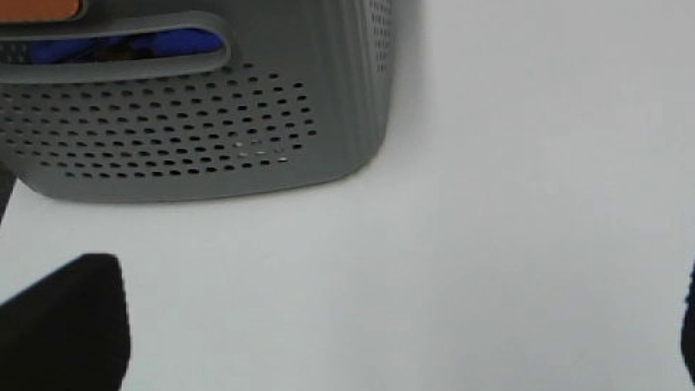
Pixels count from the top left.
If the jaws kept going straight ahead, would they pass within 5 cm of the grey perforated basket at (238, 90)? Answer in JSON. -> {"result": false}
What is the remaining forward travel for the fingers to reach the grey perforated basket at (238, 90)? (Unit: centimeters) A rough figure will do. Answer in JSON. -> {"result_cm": 24}
